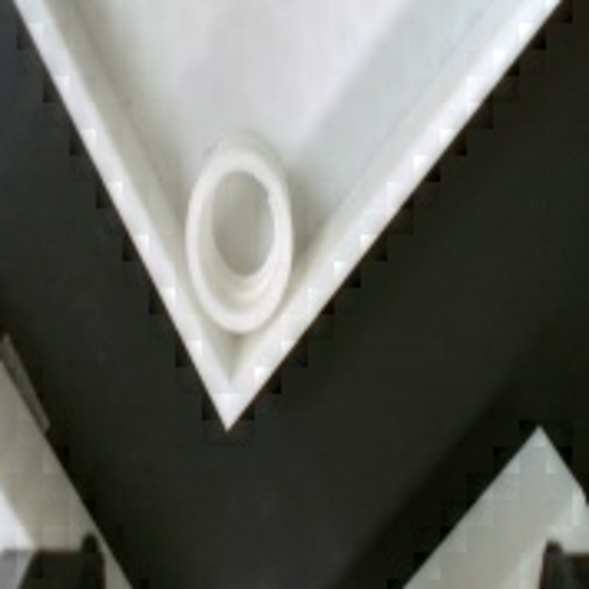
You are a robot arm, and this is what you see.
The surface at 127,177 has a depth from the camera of 14.2 cm.
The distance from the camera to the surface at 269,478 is 19.4 cm.
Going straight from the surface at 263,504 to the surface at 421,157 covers 9.6 cm.
